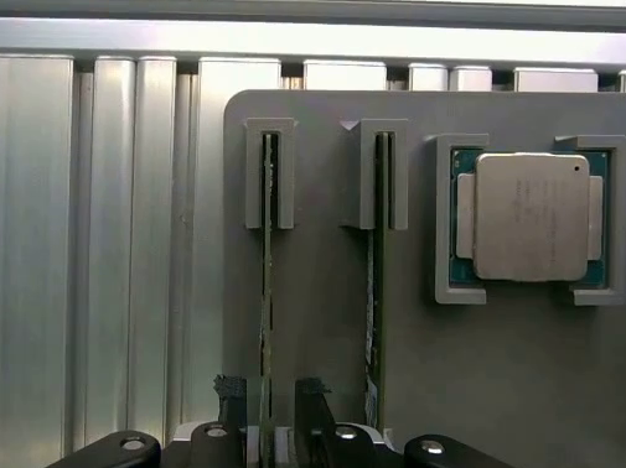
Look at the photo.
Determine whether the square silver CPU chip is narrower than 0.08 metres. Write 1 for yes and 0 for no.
1
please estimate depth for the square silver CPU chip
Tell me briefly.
Depth: 0.162 metres.
